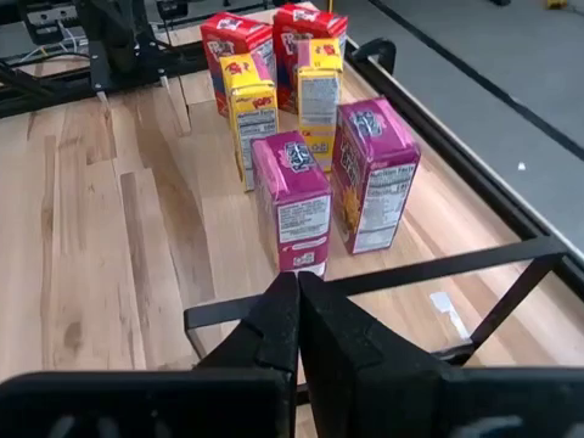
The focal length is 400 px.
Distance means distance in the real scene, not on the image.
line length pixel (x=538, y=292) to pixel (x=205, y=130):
412 millimeters.
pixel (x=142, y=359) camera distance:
358 millimeters.
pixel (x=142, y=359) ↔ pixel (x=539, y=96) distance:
2379 millimeters.
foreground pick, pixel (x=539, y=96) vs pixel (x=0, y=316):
Pixel (x=0, y=316).
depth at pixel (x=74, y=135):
580 millimeters.
